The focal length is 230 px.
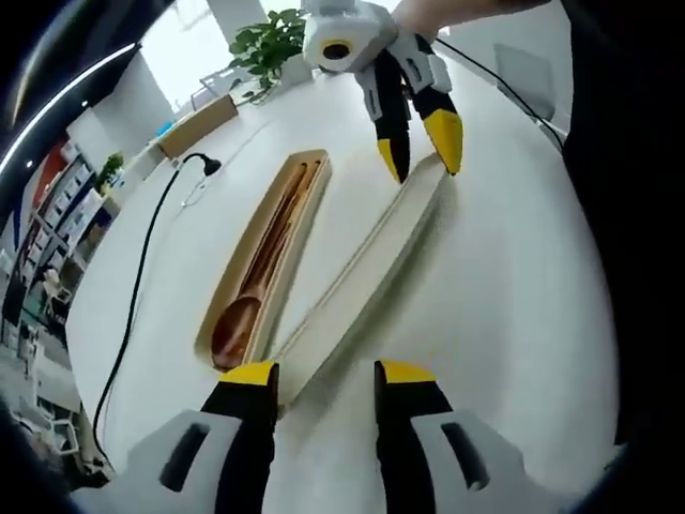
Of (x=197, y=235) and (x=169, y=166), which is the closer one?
(x=197, y=235)

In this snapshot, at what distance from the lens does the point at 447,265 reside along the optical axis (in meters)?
0.15

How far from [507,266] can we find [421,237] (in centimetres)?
7.5

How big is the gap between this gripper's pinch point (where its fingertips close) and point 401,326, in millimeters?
48

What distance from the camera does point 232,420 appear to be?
0.188ft

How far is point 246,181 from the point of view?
291mm

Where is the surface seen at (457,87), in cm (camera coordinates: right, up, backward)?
(30.4, 42.1, -37.0)

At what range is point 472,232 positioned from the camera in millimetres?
157

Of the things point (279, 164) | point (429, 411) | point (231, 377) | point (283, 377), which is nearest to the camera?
point (429, 411)

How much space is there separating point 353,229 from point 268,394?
14.3 cm

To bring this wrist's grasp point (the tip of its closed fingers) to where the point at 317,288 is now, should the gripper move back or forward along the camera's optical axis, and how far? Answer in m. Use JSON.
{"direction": "forward", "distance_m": 0.041}

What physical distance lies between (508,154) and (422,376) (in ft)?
0.93

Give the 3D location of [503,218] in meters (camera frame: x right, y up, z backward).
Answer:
(0.149, 0.035, -0.156)

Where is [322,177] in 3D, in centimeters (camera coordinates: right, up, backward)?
(-1.2, 8.6, -22.7)

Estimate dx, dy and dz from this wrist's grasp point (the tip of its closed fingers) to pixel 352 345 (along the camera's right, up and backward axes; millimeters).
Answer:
(15, -4, -13)

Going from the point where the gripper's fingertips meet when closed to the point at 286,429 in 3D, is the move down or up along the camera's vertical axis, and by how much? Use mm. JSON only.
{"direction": "down", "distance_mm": 60}

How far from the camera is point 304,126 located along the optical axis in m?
0.36

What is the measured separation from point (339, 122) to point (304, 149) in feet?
0.30

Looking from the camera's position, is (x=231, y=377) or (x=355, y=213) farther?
(x=355, y=213)

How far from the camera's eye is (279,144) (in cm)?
33.7

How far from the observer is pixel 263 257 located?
18.6 cm

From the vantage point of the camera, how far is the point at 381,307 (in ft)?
0.48

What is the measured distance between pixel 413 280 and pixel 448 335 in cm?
4.7

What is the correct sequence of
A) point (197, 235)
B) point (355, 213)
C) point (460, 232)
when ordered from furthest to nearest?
1. point (197, 235)
2. point (355, 213)
3. point (460, 232)

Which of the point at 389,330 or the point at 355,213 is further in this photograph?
the point at 355,213

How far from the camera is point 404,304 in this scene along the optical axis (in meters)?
0.14

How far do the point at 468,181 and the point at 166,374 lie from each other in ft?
1.16
